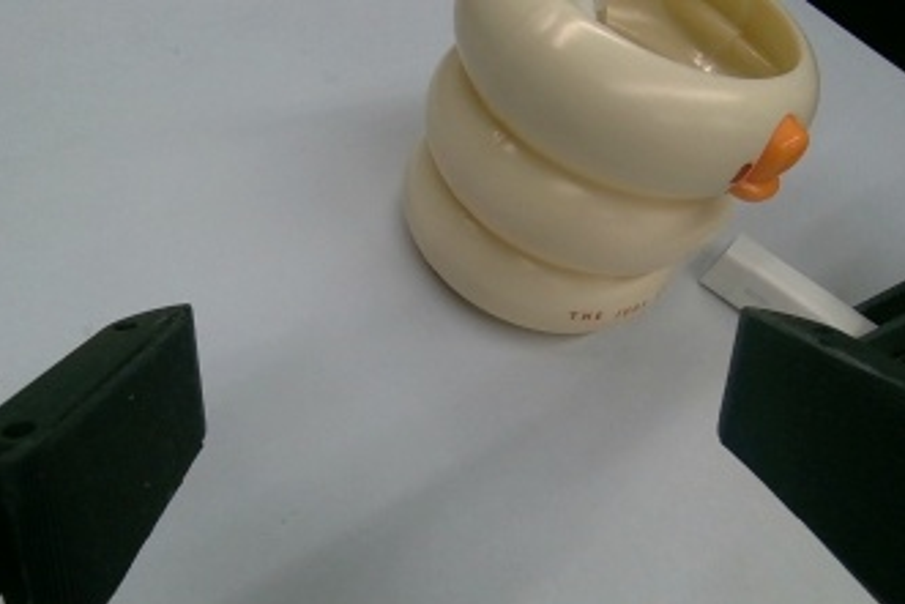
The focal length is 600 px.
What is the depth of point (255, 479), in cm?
15.8
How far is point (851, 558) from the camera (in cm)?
7.8
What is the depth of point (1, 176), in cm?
19.2
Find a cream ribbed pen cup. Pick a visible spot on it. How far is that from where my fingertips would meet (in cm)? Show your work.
Where the fingertips would meet: pixel (476, 339), depth: about 11.2 cm
Cream ribbed pen cup: pixel (622, 107), depth: about 13.5 cm
Forward = object depth - fingertip depth = 13.5 - 11.2 = 2.3 cm
Right of the fingertips: about 3.5 cm
Down from the fingertips: about -5.2 cm
Straight-line distance = sqrt(forward^2 + right^2 + down^2) = sqrt(2.3^2 + 3.5^2 + (-5.2)^2) = 6.7 cm
